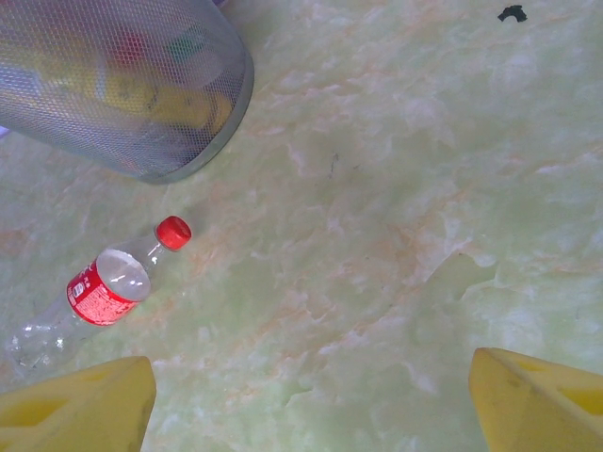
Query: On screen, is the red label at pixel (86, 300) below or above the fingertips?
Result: above
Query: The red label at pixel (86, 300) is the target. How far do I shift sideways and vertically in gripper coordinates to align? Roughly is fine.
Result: left by 209 millimetres and down by 137 millimetres
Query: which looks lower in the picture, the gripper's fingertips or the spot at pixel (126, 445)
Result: the spot at pixel (126, 445)
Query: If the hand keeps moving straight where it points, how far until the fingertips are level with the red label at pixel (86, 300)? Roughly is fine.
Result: 215 millimetres
